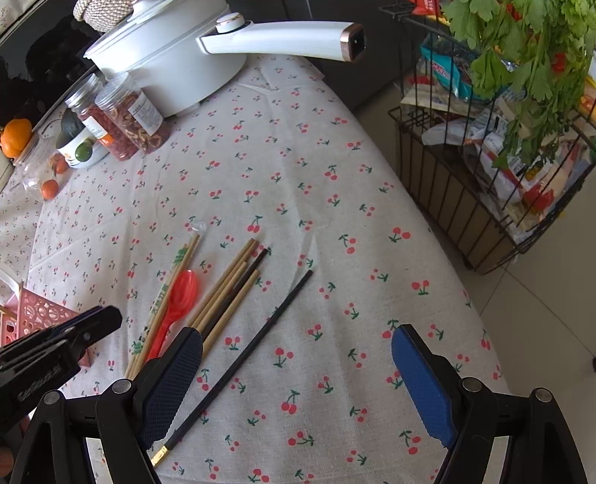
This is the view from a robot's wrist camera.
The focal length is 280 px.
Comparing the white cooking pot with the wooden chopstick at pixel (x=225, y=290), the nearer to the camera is the wooden chopstick.
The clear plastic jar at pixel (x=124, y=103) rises 126 mm from the table.
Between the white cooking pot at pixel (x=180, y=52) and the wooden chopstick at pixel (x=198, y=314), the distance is 324 mm.
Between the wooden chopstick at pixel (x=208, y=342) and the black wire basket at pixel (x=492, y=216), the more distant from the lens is the black wire basket.
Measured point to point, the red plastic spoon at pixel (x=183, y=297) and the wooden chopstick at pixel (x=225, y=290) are 44 mm apart.
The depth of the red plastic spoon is 228 mm.
